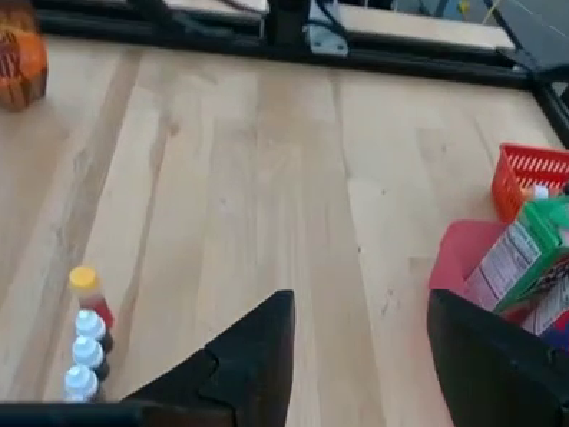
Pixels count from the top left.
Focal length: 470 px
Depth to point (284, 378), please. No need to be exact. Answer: 9 centimetres
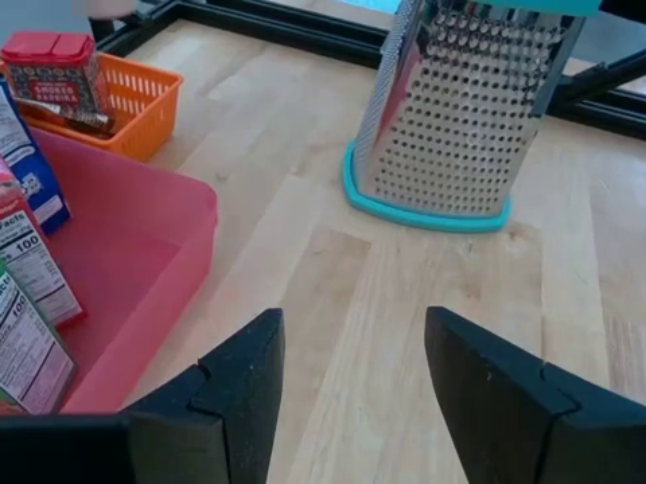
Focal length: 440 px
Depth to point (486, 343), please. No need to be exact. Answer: 8 centimetres
